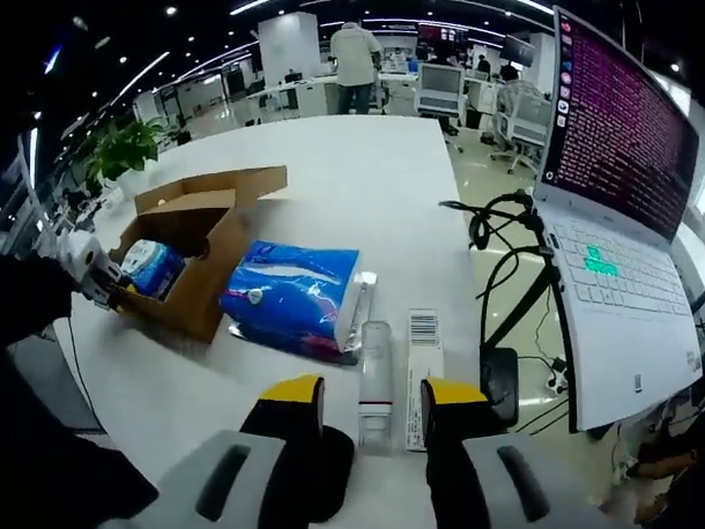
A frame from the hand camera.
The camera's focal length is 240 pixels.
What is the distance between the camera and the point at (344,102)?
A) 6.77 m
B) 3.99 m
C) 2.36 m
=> C)
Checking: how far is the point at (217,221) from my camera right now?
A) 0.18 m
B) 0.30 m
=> B)
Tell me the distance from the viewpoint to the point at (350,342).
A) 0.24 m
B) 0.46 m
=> A)
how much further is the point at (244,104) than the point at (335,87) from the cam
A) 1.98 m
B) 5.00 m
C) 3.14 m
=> A)
